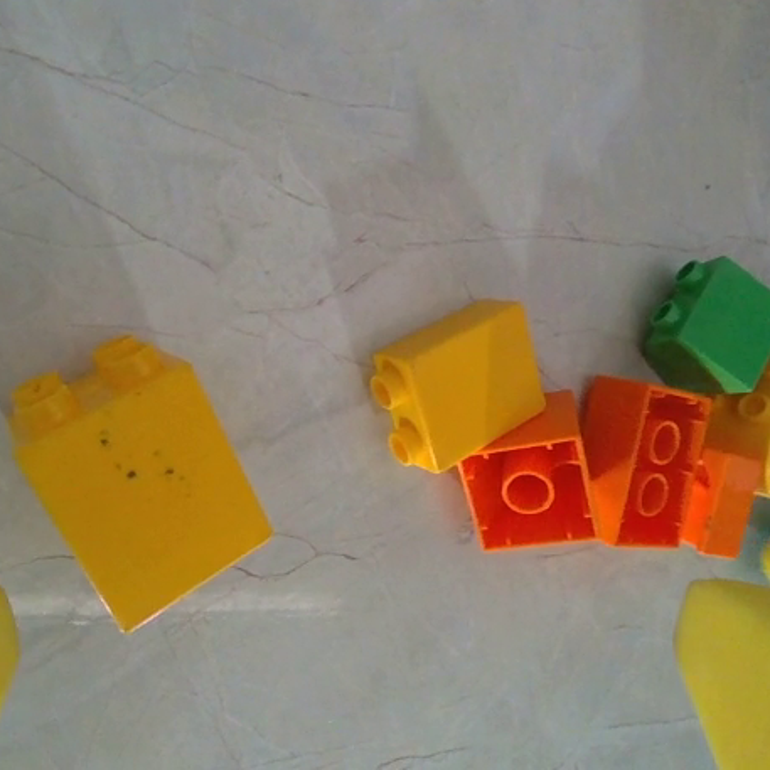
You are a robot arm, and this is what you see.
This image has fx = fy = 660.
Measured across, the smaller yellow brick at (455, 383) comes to 41 mm.
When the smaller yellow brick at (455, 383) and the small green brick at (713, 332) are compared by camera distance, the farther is the small green brick.
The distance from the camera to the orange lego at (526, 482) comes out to 176 mm.
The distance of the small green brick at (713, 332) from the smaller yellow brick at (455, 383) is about 91 mm.
